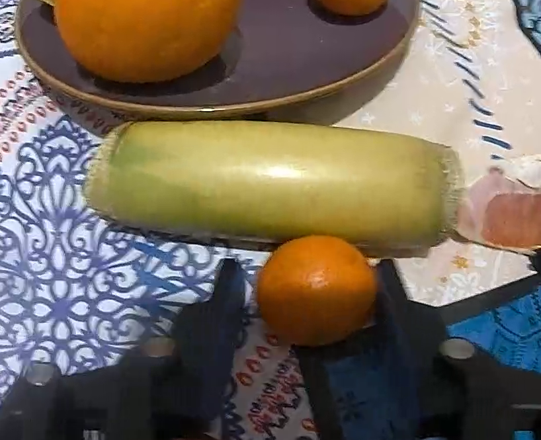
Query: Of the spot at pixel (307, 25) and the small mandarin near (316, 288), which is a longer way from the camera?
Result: The spot at pixel (307, 25)
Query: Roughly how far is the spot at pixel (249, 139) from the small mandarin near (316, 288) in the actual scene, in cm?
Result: 4.6 cm
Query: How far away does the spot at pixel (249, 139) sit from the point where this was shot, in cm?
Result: 11.5 cm
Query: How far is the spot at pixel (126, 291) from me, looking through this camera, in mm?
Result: 124 mm
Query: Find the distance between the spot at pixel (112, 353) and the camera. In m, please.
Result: 0.115 m
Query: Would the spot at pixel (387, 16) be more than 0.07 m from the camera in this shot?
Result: Yes
